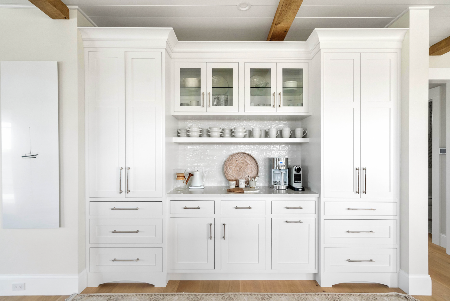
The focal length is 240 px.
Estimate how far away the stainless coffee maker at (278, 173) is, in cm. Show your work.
Endpoints: (278, 157), (278, 189)
Physical size ~ 35.1 cm
Apparent size = 189 - 157 = 32 px
Depth = focal length * physical size / apparent size = 240 * 35.1 / 32 = 263.2 cm
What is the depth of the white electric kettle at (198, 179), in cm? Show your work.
Endpoints: (190, 186), (207, 171)
Physical size ~ 25.3 cm
Apparent size = sqrt((207 - 190)**2 + (186 - 171)**2) = 23 px
Depth = focal length * physical size / apparent size = 240 * 25.3 / 23 = 264.0 cm
